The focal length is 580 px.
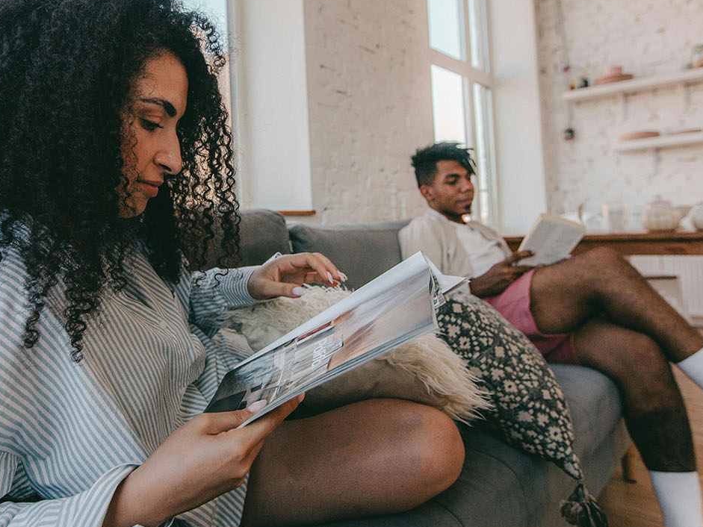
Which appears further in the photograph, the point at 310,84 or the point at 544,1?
the point at 544,1

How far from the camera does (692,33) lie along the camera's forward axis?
457 centimetres

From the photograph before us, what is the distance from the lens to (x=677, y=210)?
10.3 ft

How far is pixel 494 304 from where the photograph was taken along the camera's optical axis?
6.39 ft

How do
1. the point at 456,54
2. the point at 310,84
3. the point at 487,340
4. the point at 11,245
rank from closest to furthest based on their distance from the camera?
the point at 11,245
the point at 487,340
the point at 310,84
the point at 456,54

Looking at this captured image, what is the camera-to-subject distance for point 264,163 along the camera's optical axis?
2.88 m

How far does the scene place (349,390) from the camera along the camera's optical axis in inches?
36.5

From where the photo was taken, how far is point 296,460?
2.65ft

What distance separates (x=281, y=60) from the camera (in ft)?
9.14

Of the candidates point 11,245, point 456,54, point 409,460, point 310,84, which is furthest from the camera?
point 456,54

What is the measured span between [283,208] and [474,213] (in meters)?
2.48

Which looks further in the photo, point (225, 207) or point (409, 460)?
point (225, 207)

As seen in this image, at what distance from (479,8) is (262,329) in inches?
191

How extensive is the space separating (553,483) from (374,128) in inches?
93.8

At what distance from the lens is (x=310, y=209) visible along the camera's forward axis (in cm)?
274

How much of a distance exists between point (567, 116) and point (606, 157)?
47cm

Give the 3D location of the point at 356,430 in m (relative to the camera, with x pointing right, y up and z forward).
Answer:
(0.00, -0.24, 0.84)

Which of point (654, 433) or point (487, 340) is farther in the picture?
point (654, 433)

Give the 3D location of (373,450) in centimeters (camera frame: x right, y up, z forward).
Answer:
(3, -26, 80)

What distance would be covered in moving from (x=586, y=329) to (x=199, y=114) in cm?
125

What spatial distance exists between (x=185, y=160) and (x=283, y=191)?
73.2 inches

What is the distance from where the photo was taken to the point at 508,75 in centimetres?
513

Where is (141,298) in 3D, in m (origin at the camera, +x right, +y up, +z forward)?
(-0.30, -0.05, 0.78)
